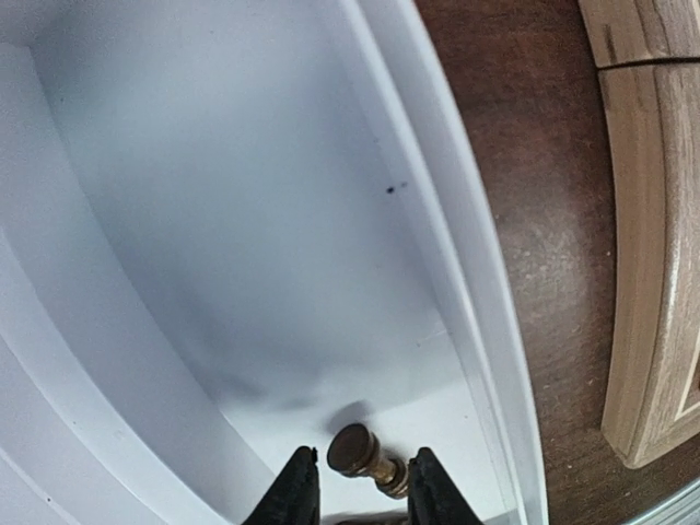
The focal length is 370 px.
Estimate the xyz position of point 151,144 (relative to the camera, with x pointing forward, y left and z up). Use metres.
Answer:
(0.078, 0.052, 0.032)

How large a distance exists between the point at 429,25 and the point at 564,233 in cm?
6.7

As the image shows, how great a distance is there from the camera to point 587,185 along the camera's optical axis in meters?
0.089

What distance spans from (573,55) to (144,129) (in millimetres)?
113

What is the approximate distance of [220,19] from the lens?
0.068 metres

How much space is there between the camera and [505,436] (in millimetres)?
68

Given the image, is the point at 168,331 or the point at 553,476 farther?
the point at 553,476

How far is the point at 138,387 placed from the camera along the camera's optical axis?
7.9 cm

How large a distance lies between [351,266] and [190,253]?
4.2 cm

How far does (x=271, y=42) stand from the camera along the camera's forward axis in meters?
0.071

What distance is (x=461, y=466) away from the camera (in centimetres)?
12.2

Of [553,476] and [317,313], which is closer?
[317,313]

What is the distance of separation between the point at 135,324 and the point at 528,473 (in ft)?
0.353

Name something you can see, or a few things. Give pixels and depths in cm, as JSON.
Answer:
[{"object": "tray floor", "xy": [219, 218], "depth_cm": 8.6}]

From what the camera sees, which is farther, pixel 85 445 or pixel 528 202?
pixel 85 445

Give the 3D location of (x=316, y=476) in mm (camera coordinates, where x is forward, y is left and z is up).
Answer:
(83, 11, -51)

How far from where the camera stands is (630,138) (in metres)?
0.073

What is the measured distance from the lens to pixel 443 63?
7.7cm
